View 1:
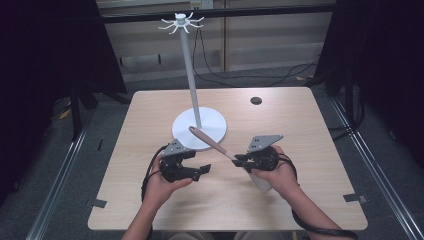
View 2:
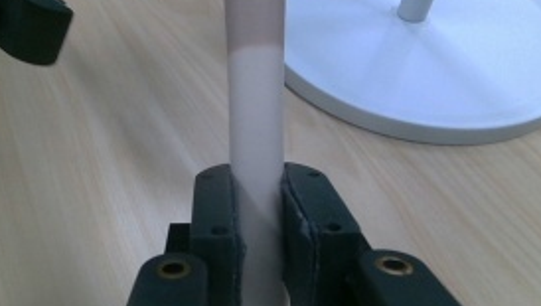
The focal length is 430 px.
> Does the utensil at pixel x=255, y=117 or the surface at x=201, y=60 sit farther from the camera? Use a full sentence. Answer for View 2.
As for the utensil at pixel x=255, y=117 and the surface at x=201, y=60, the farther away is the surface at x=201, y=60.
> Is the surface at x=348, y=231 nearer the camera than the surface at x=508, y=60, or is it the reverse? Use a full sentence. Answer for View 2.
Between the surface at x=348, y=231 and the surface at x=508, y=60, the one closer to the camera is the surface at x=348, y=231.
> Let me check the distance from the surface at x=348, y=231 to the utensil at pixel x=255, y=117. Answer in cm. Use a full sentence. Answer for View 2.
The actual distance between the surface at x=348, y=231 and the utensil at pixel x=255, y=117 is close to 3.0 cm.
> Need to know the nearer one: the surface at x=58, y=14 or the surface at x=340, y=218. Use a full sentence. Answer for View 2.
Of the surface at x=340, y=218 and the surface at x=58, y=14, the one nearer the lens is the surface at x=340, y=218.
